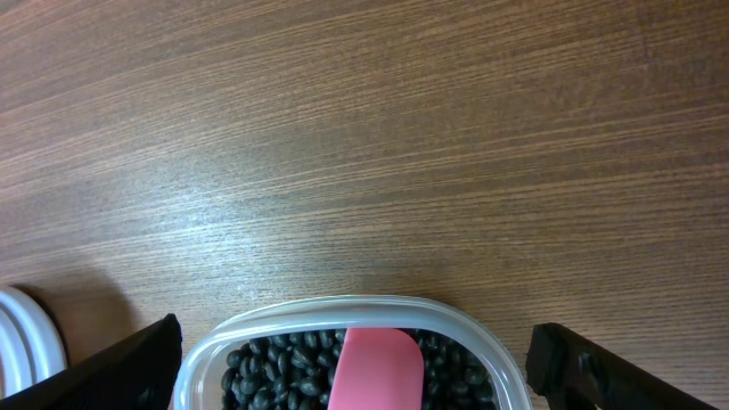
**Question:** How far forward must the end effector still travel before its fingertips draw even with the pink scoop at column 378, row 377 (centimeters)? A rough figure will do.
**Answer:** 3 cm

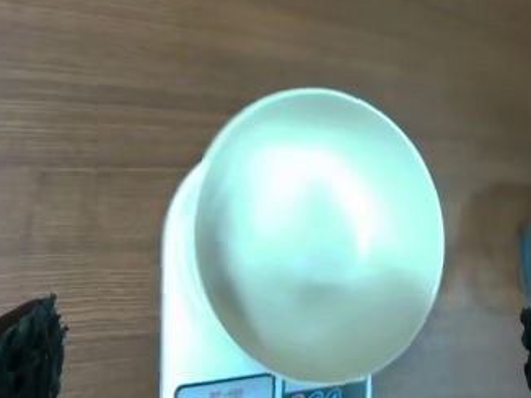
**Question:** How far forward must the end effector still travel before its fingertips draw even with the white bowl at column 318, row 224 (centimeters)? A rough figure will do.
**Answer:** 24 cm

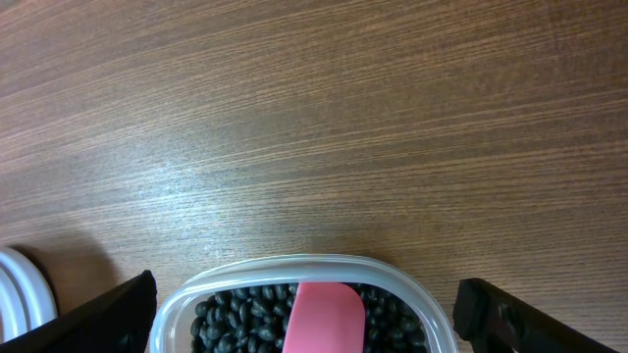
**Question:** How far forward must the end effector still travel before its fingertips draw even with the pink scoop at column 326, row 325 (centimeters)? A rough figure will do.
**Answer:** 3 cm

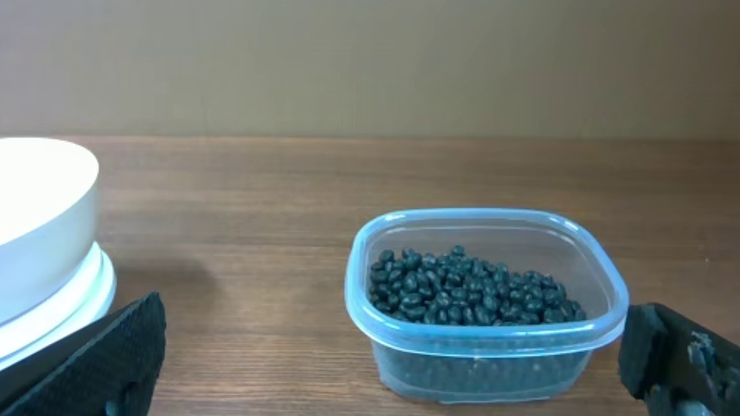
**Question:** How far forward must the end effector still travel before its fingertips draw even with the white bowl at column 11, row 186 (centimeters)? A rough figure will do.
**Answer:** 24 cm

